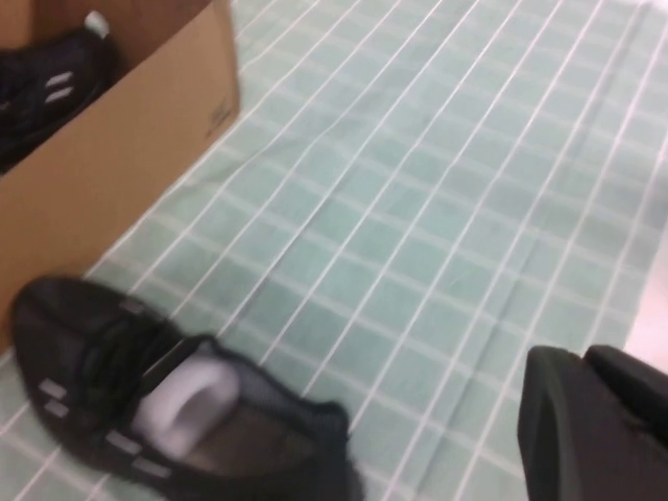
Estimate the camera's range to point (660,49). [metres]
Looks like 0.653 metres.
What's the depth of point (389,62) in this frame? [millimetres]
Close to 641 millimetres.
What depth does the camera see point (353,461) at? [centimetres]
Somewhere near 40.3 centimetres.
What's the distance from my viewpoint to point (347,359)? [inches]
17.5 inches.
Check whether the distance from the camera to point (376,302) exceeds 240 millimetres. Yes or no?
Yes
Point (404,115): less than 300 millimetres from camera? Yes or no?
No
